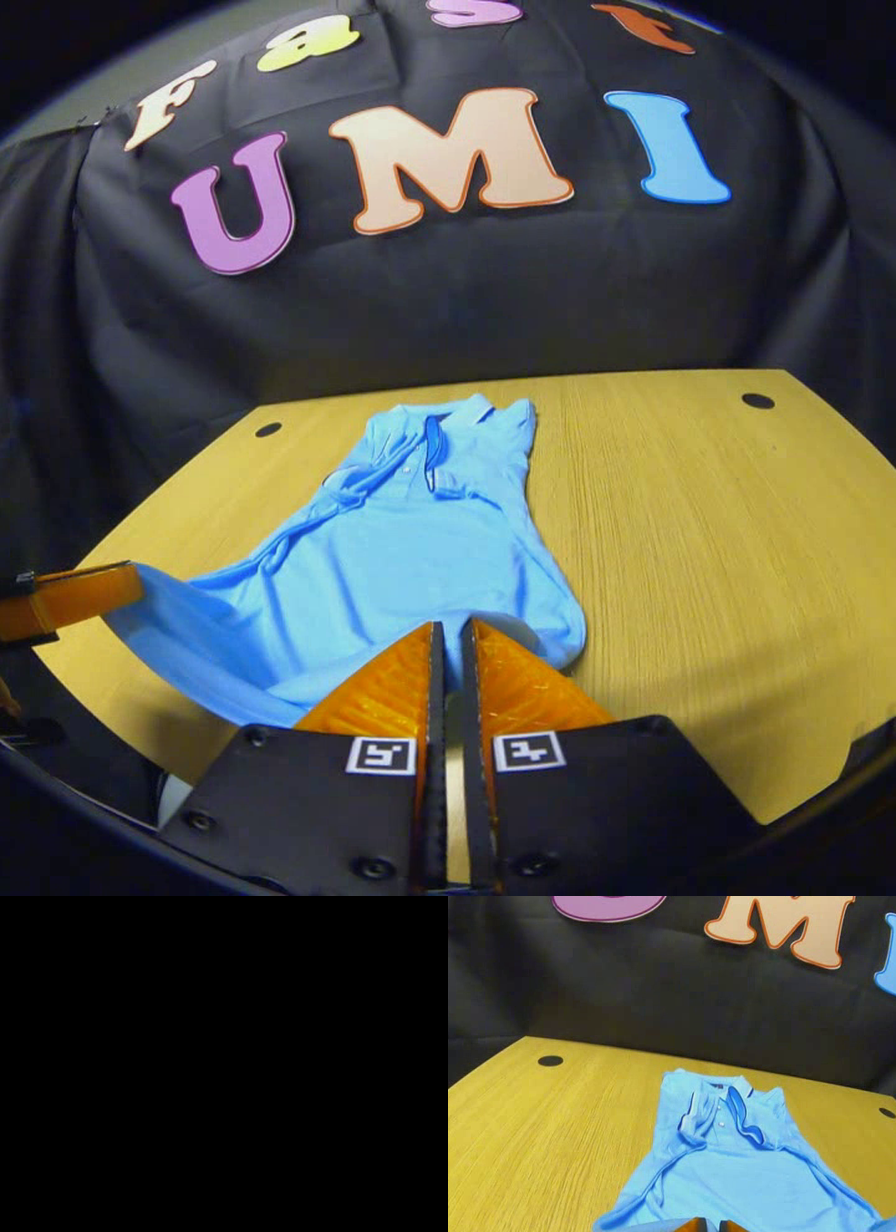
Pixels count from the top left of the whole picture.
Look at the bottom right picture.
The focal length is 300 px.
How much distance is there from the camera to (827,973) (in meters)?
0.588

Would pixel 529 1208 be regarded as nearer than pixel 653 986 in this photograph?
Yes

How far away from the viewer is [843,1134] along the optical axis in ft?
1.536

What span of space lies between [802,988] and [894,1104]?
48.2cm

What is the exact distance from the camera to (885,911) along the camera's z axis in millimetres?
498

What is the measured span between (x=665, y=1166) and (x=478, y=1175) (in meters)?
0.237

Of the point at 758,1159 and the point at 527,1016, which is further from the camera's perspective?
the point at 527,1016

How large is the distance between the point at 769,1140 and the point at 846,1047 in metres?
0.453

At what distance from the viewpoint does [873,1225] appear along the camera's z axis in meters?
0.246

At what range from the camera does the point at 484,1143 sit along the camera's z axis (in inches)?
12.66

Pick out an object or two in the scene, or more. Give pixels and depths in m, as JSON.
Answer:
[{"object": "black cloth wall", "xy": [719, 1000], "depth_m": 0.643}, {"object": "light blue polo shirt", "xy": [741, 1184], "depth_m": 0.321}, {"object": "wooden table", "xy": [500, 1184], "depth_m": 0.265}]

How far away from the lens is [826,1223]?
0.254 meters

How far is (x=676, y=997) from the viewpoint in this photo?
25.38 inches

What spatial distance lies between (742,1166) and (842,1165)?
17.8 cm

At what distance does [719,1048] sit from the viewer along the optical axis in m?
0.700

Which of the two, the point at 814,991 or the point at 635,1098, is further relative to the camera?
the point at 814,991

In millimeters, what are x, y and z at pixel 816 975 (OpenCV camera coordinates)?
(322, -247, 592)

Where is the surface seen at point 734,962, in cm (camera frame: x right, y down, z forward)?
(12.8, -25.8, 60.1)
